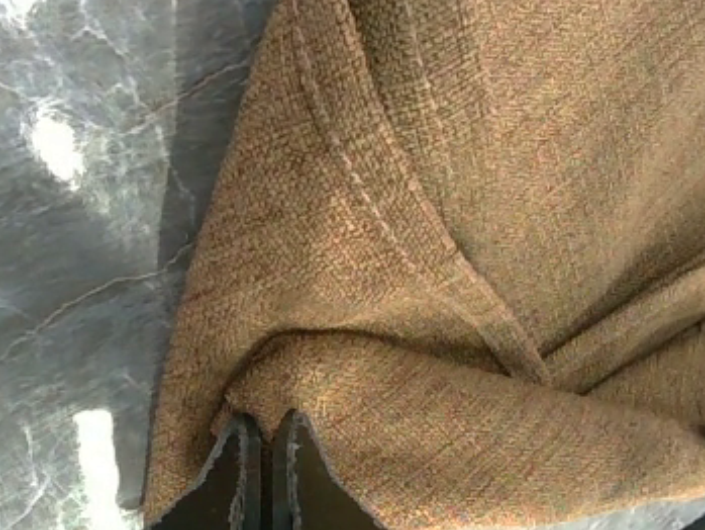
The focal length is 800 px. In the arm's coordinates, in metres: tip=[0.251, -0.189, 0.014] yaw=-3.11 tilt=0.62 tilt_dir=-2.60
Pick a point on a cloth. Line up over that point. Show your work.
Cloth: at (578, 96)
Going straight down, the gripper lands at: (242, 401)
Error right in the picture ≈ 0.082 m
Error up in the picture ≈ 0.047 m
Picture right, in the arm's axes = (cos(yaw), sin(yaw)) = (cos(-3.11), sin(-3.11)) = (-1.000, -0.032)
Picture up, in the arm's axes = (-sin(yaw), cos(yaw)) = (0.032, -1.000)
Move = error right × picture right + error up × picture up = 0.082 × (-1.000, -0.032) + 0.047 × (0.032, -1.000) = (-0.080, -0.050) m
New position = tip + move = (0.251, -0.189) + (-0.080, -0.050) = (0.171, -0.239) m
Length of the move = √((-0.080)² + (-0.050)²) = 0.094 m
Lined up before the move (within 0.02 m)? 0.094 ≥ 0.02, so no
